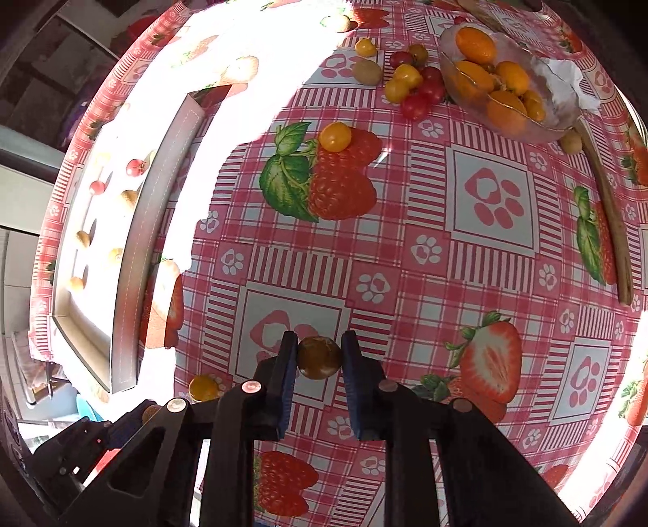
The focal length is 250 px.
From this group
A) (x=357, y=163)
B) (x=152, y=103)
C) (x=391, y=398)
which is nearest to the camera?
(x=391, y=398)

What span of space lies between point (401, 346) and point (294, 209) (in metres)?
0.111

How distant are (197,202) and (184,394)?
0.161 meters

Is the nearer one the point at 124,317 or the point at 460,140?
the point at 460,140

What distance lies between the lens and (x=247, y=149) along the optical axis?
17.7cm

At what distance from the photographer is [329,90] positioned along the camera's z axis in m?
0.167

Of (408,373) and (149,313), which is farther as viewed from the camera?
(149,313)

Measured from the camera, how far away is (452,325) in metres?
0.133

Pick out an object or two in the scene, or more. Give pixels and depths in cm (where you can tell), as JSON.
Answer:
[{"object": "dark orange tomato", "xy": [319, 357], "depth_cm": 11.1}, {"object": "loose yellow tomato", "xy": [335, 136], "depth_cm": 14.5}, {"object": "wooden stick", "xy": [616, 226]}]

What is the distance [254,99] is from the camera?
7.20 inches

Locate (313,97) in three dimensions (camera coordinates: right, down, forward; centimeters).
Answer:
(-0.4, -15.0, 16.9)

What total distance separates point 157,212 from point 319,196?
0.143m

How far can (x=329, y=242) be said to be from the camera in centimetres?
15.5

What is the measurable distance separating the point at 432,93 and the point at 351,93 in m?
0.066

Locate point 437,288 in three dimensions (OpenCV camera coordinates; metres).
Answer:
(0.072, 0.007, 0.138)

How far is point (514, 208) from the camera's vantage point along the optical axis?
12.8 centimetres

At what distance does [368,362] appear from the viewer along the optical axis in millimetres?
93

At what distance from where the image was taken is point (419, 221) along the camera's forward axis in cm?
14.3
